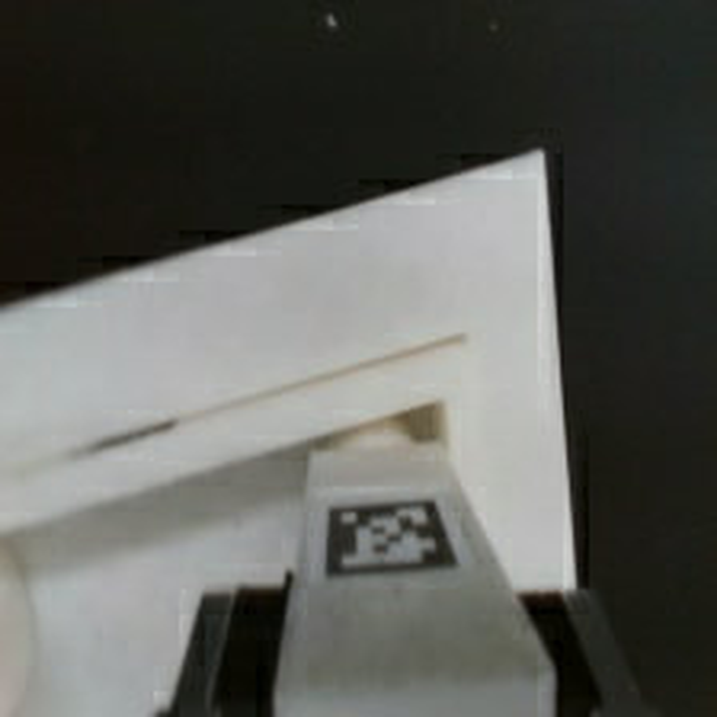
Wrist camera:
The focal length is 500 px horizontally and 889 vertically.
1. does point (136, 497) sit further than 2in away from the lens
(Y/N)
Y
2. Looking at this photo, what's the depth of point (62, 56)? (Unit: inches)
It's about 5.4in away.
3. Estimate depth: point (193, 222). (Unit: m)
It's 0.141m away.
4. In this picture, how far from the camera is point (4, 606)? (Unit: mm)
It's roughly 134mm from the lens.
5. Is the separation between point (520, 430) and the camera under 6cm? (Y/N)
N
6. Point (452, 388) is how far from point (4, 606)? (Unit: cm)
Around 12.1cm.
